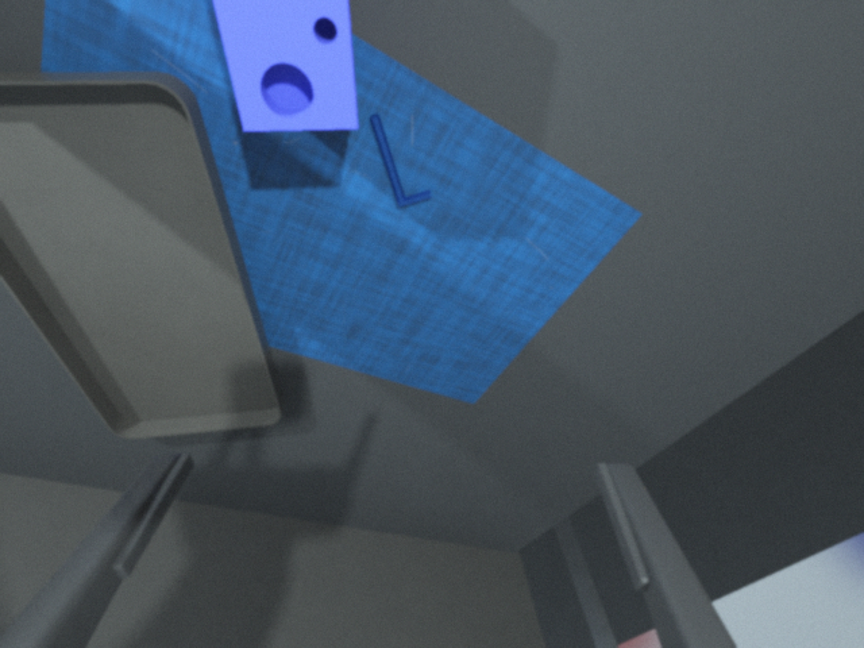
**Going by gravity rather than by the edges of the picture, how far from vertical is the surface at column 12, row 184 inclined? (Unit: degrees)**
90°.

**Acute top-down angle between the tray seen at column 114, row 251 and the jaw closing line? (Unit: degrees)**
89°.

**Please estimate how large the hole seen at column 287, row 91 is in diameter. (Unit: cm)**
3 centimetres.

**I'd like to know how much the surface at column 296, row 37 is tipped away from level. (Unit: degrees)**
0°.

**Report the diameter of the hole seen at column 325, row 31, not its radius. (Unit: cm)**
1 centimetre.

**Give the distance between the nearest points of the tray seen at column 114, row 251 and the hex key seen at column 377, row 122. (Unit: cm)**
11 centimetres.

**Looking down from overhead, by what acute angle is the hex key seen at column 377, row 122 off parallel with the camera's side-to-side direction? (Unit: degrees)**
76°.

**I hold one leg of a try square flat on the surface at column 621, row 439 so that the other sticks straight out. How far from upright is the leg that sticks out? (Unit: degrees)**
0°.

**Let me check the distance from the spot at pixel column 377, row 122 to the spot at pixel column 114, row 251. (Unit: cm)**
23 centimetres.

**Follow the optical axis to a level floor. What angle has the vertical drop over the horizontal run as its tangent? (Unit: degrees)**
49°.

